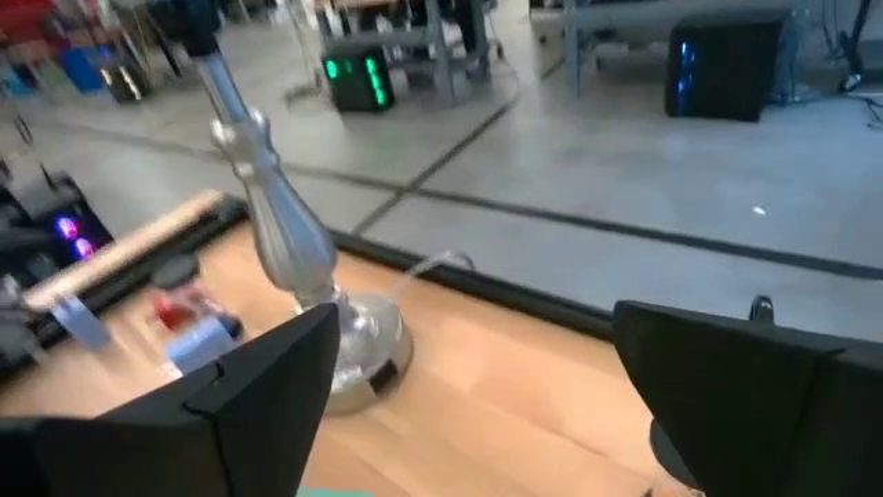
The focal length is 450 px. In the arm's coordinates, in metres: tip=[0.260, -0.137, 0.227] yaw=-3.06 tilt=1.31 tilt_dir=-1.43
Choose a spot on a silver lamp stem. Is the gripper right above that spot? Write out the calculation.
Silver lamp stem: pixel (269, 207)
Going straight down, the gripper lands: below the picture
Offset right in the picture: about -0.151 m
Offset up in the picture: about 0.205 m
Picture right, in the arm's axes = (cos(yaw), sin(yaw)) = (cos(-3.06), sin(-3.06)) = (-0.997, -0.082)
Picture up, in the arm's axes = (-sin(yaw), cos(yaw)) = (0.082, -0.997)
Move = offset right * picture right + offset up * picture up = -0.151 * (-0.997, -0.082) + 0.205 * (0.082, -0.997) = (0.167, -0.192) m
Target = tip + move = (0.260, -0.137) + (0.167, -0.192) = (0.427, -0.329) m
Length of the move = sqrt(0.167^2 + (-0.192)^2) = 0.254 m
Lined up (within 0.02 m)? 0.254 >= 0.02, so no
